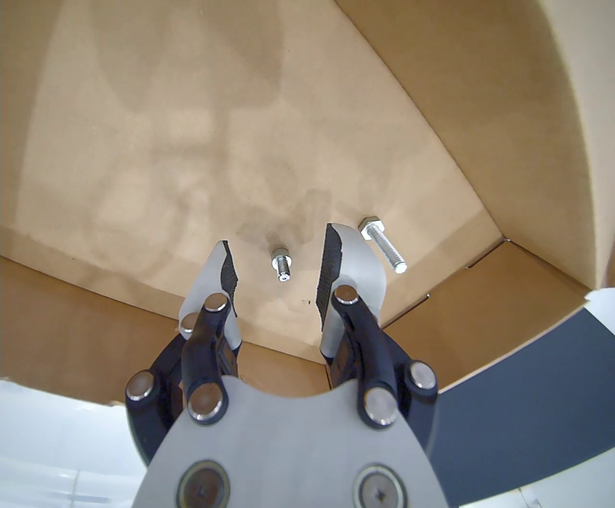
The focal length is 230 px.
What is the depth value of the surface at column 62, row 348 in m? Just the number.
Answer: 0.119
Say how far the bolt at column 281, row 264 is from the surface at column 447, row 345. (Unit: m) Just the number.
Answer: 0.143
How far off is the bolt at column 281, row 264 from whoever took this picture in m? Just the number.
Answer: 0.140
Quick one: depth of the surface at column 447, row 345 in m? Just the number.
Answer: 0.168
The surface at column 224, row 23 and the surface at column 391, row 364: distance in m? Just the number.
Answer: 0.132
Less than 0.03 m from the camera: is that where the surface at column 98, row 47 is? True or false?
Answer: false
